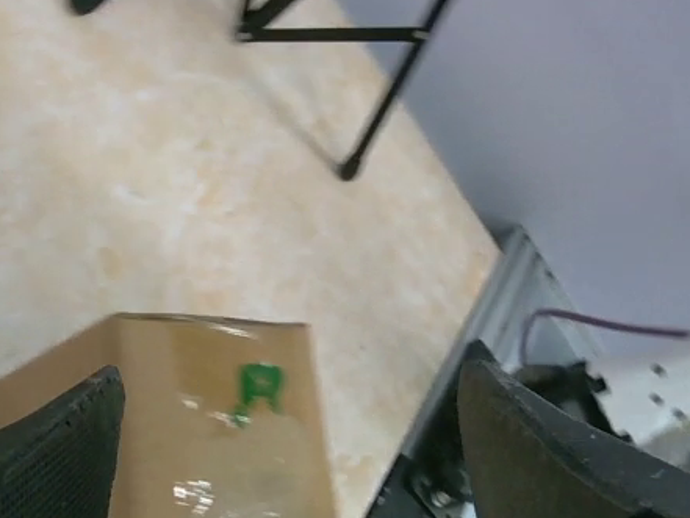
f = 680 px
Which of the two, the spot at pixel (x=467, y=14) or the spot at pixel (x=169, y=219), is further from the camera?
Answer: spot at pixel (x=467, y=14)
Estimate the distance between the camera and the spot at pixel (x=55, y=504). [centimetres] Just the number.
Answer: 9.8
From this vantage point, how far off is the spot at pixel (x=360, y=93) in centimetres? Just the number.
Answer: 71.2
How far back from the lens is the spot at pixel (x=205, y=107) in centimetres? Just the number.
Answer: 54.5
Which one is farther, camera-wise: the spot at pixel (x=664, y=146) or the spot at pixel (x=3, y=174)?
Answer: spot at pixel (x=664, y=146)
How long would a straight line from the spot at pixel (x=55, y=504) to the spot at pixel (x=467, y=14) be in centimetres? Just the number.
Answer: 73.6
